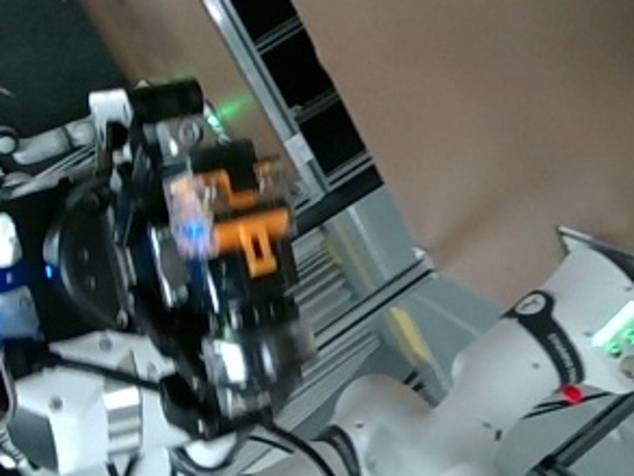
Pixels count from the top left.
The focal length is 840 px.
Point (438, 208) to the held switch at pixel (228, 239), how far?
Answer: approx. 1271 mm
Is point (139, 297) in front of the held switch at pixel (228, 239), as seen from the camera? (yes/no)
Answer: no
Say whether point (477, 422) sits closer to the lens than point (494, 228) does. (yes/no)
Answer: yes
How far is point (377, 468) from me, looking through this camera?
Answer: approx. 969 mm
Can you tell how far point (262, 334) is from the camera?
Answer: approx. 241 mm
